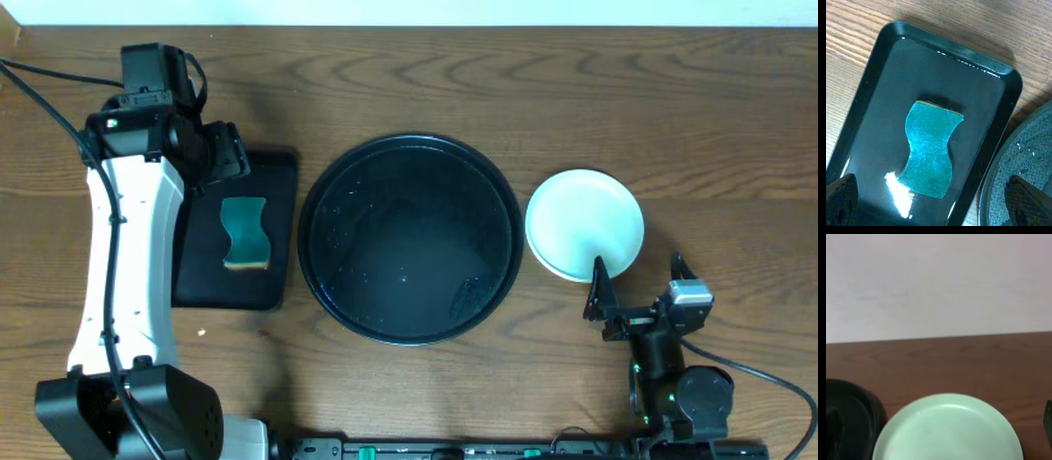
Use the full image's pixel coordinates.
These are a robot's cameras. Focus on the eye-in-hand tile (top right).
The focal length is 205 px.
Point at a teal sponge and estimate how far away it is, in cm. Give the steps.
Location: (928, 150)
Opposite edges: (919, 193), (937, 105)
Size in pixels = sqrt((937 - 919)^2 + (193 - 105)^2) = 90 px
True size ≈ 11.8 cm
Depth = focal length * true size / size in pixels = 205 * 11.8 / 90 = 26.9 cm
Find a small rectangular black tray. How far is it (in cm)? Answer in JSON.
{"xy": [874, 113], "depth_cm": 29.4}
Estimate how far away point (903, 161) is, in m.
0.30
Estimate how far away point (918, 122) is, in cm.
26.5
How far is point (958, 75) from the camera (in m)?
0.29
